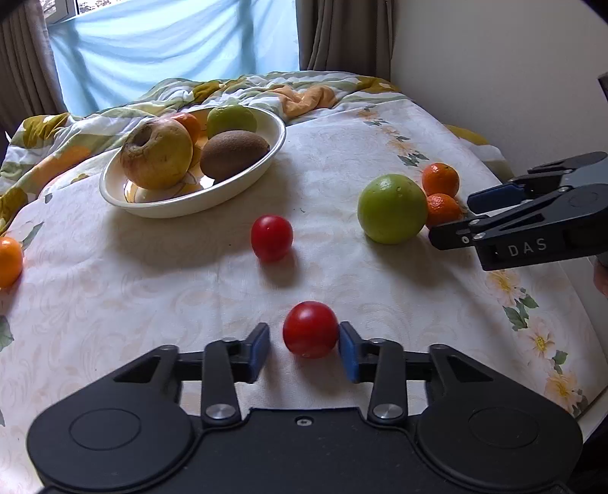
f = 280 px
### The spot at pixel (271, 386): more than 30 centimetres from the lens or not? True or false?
false

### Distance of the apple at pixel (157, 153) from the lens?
Roughly 19.9 centimetres.

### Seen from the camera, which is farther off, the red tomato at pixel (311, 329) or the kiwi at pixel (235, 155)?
The kiwi is farther.

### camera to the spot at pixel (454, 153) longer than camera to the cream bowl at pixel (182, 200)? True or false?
true

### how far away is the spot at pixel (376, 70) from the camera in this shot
Close to 109.8 centimetres.

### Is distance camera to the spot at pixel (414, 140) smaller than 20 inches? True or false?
true

